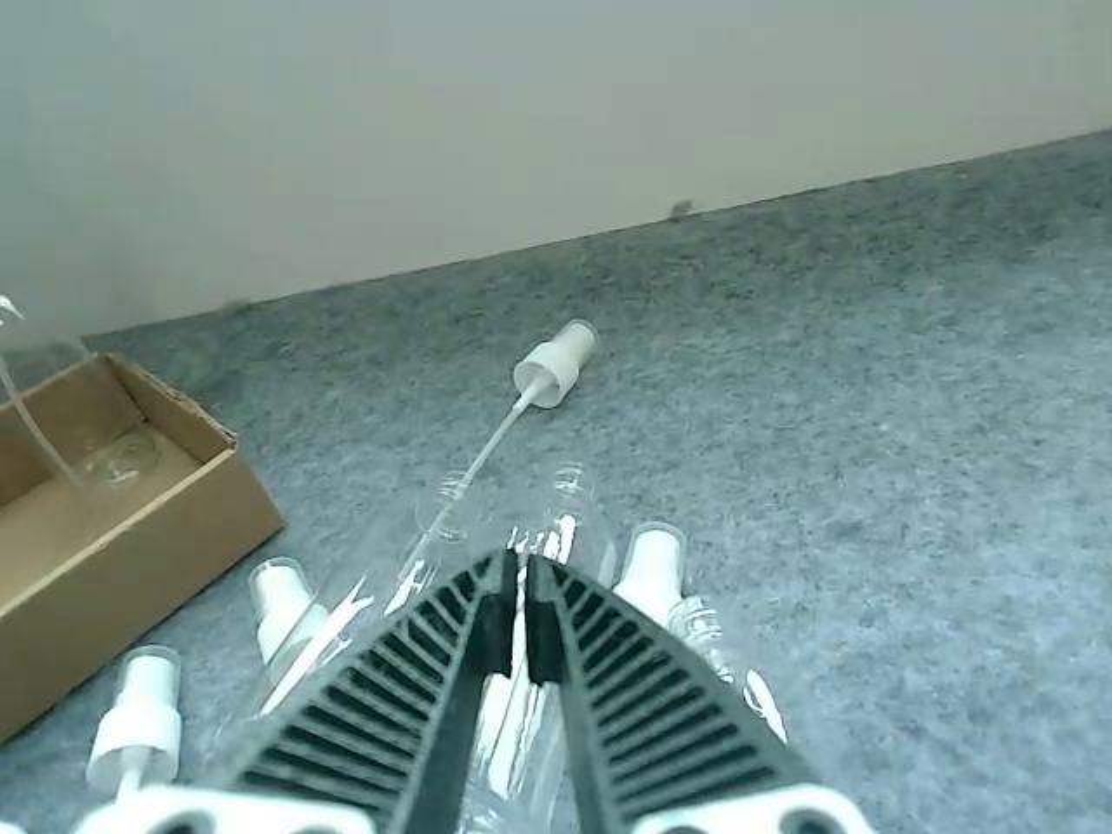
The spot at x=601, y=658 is 10.5 cm above the work surface.
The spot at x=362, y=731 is 11.9 cm above the work surface.
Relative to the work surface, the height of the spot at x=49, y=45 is 15.5 cm.
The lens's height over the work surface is 19.3 cm.
